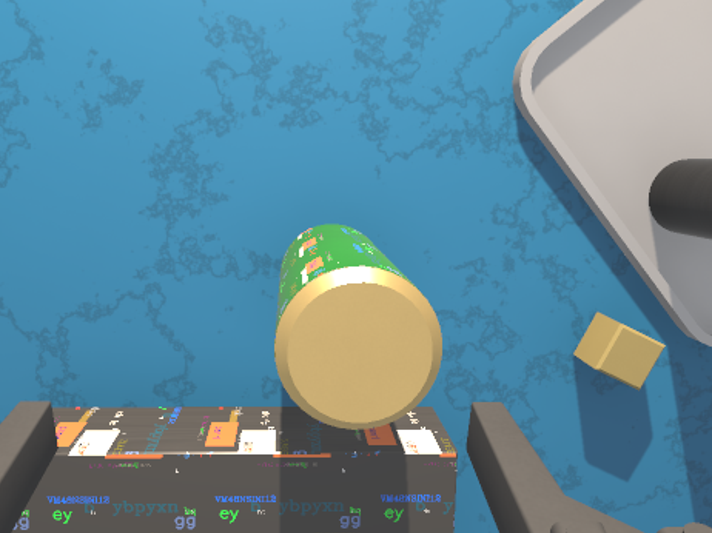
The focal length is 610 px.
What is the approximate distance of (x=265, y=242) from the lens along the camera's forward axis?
31.5 centimetres

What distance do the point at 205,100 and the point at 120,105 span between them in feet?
0.140

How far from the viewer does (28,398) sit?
12.43 inches

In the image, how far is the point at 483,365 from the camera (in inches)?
13.36

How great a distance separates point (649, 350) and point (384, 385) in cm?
18.5

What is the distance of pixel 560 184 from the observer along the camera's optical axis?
0.326m

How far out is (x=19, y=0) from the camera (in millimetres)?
281

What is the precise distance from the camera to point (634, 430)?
0.355 metres

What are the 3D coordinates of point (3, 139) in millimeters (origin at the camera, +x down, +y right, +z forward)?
(-64, -177, 291)

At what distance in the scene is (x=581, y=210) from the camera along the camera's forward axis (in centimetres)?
33.0

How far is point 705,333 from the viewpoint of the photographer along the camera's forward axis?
33.8 cm

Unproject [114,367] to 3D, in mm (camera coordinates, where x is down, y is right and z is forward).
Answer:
(54, -128, 318)
